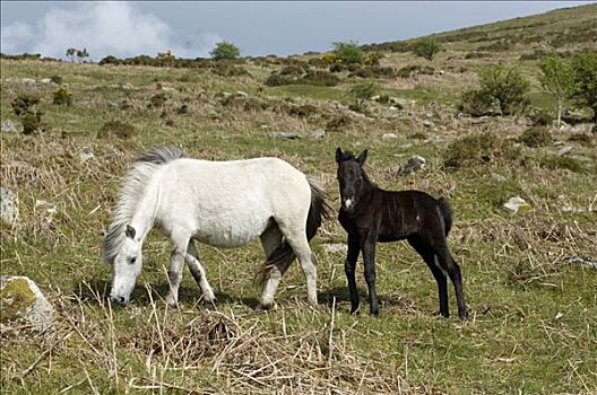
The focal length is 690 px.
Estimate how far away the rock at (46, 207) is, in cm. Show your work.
Opposite edges: (35, 202), (56, 211)
Physical size ≈ 43.2 cm
Size in pixels = √((56 - 35)² + (211 - 202)²) = 23 px
Distance = focal length × physical size / size in pixels = 690 × 43.2 / 23 = 1296.0 cm
